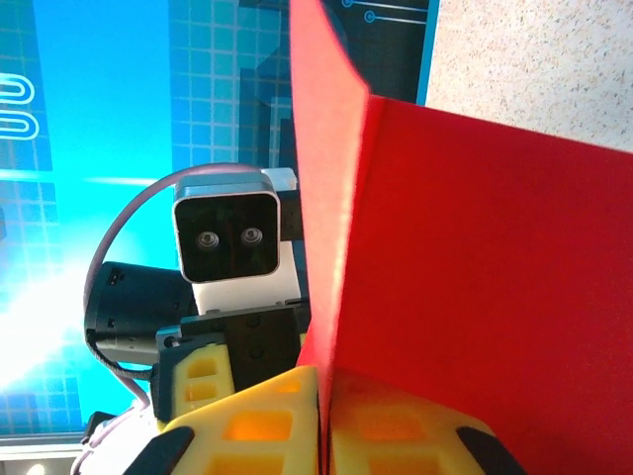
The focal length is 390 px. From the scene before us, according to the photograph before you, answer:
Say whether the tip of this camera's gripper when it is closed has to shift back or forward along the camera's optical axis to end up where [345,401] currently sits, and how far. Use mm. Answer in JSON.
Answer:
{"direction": "back", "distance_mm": 22}

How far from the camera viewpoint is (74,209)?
2.133ft

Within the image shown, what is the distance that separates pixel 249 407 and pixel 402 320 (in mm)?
38

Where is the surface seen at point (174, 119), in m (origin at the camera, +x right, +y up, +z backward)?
(-0.238, 0.203, -0.640)

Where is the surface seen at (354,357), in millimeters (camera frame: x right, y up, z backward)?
(8, -27, -89)

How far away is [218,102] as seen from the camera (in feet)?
2.117

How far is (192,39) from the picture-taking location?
0.613m

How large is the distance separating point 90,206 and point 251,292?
1.911 ft

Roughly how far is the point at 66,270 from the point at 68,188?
0.149 m

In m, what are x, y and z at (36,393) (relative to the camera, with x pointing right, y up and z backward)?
(-0.555, -0.299, -0.754)

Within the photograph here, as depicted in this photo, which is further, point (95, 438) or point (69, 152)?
point (69, 152)

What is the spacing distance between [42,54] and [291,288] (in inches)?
24.81

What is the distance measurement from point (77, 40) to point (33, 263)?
1.243 ft

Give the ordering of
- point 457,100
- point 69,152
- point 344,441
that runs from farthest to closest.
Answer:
point 69,152, point 457,100, point 344,441

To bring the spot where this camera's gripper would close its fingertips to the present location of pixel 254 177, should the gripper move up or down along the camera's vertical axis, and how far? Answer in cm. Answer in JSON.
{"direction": "up", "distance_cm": 6.2}

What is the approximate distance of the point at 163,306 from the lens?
0.791ft

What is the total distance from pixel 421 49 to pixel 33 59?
61.5cm

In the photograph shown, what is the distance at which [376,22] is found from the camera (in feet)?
2.093

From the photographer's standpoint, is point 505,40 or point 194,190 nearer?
point 194,190

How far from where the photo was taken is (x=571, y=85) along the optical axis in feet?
1.045

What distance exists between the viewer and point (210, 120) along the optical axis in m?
0.651

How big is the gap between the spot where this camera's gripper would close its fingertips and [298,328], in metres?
0.090

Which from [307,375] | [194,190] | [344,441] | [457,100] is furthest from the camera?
[457,100]

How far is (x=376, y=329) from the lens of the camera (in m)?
0.088

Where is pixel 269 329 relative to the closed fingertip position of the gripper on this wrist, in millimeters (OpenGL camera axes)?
(-24, -6, -88)

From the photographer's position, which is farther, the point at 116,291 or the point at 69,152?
the point at 69,152

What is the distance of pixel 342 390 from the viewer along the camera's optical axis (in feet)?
0.246
